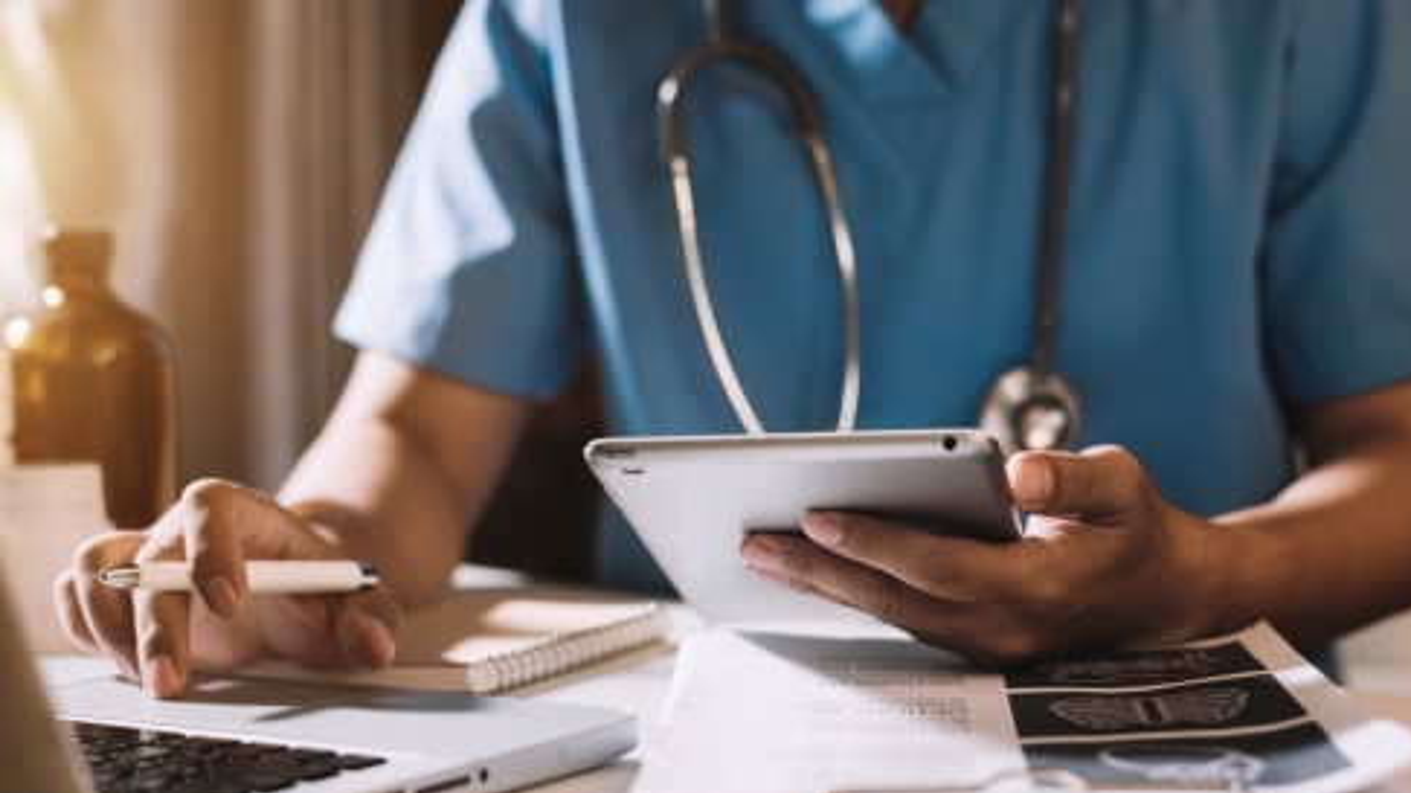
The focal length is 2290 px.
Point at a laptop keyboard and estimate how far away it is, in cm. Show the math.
Position in the image: (195, 771)
Opposite edges: (88, 768), (384, 762)
Apparent span = sqrt((384 - 88)^2 + (768 - 762)^2) = 296 px
True span: about 8.6 cm
Depth = focal length * true span / apparent span = 2290 * 8.6 / 296 = 66.5 cm
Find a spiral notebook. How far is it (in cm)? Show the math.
Position in the image: (497, 643)
Opposite edges: (225, 672), (666, 620)
Apparent span = sqrt((666 - 225)^2 + (672 - 620)^2) = 444 px
True span: about 17.7 cm
Depth = focal length * true span / apparent span = 2290 * 17.7 / 444 = 91.3 cm
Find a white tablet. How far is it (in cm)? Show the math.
Position in the image: (791, 486)
Opposite edges: (625, 515), (1005, 483)
Apparent span = sqrt((1005 - 625)^2 + (515 - 483)^2) = 381 px
True span: about 12.3 cm
Depth = focal length * true span / apparent span = 2290 * 12.3 / 381 = 73.9 cm
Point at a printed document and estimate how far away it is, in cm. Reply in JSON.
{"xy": [997, 730], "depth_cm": 68.9}
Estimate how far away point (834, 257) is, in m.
1.17
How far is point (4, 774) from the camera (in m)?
0.59
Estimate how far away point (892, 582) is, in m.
0.77
